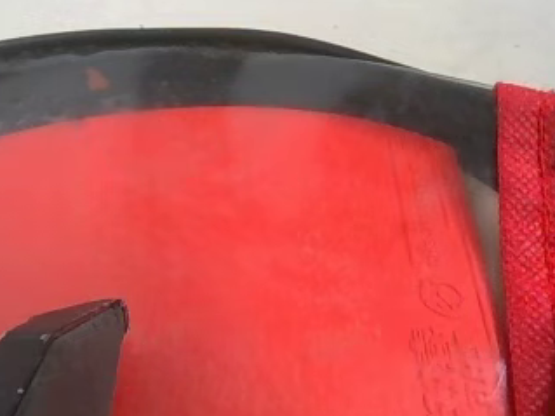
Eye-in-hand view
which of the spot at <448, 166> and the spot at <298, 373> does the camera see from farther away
The spot at <448, 166>
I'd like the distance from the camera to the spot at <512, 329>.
103 mm
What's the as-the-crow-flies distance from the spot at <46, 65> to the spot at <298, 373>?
93 mm
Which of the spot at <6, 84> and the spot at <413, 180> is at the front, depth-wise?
The spot at <413, 180>
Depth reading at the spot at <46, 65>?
156 mm
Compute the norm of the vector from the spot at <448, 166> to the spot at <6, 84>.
96 mm
